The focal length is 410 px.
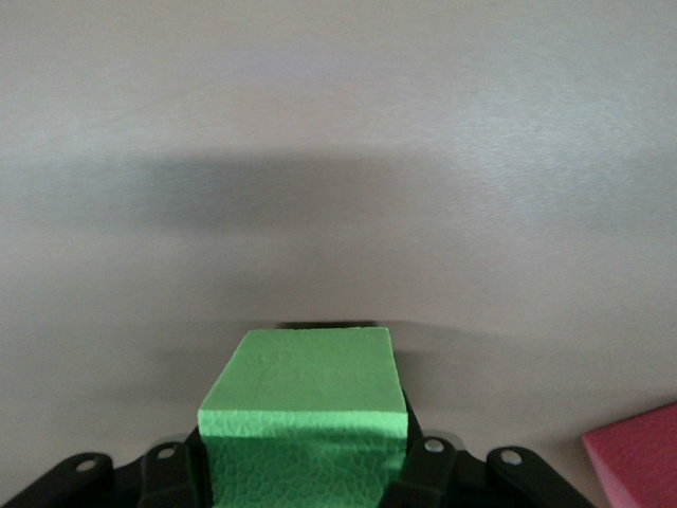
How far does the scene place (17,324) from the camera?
0.20m

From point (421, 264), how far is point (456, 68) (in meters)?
0.08

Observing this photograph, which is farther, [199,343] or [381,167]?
[199,343]

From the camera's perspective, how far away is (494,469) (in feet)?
0.33

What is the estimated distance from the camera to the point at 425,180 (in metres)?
0.17

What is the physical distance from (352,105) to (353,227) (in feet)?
0.16

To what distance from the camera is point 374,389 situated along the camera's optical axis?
0.12m

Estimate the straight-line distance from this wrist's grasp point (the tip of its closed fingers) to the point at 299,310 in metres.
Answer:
0.04

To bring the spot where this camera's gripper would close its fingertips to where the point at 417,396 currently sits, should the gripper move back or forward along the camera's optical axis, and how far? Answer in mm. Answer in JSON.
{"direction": "forward", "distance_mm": 22}

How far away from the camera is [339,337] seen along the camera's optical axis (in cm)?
16.4

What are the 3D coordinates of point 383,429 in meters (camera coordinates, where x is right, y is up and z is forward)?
(0.012, -0.048, 0.114)

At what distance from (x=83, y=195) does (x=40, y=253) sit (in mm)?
37

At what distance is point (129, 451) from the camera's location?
20.9 cm

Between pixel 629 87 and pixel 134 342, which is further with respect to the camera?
pixel 134 342

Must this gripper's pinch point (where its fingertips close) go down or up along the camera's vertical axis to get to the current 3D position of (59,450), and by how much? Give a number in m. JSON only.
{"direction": "down", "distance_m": 0.043}

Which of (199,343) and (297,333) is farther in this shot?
(199,343)

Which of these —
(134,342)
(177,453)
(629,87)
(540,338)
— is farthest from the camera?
(134,342)

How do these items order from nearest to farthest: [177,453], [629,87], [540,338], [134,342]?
[177,453]
[629,87]
[540,338]
[134,342]

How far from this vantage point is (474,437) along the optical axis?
0.19 m

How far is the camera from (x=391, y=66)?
6.23 inches

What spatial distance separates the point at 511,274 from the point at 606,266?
0.124ft

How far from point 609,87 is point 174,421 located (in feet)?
0.79

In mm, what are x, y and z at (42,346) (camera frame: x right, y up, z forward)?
(-148, -45, 201)

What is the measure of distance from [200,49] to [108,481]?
15.3 centimetres

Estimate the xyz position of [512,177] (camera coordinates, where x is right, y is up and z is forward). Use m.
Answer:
(0.068, 0.031, 0.162)

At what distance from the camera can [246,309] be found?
18.6cm

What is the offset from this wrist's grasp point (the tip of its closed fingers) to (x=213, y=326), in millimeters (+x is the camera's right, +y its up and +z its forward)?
(-48, 27, 26)
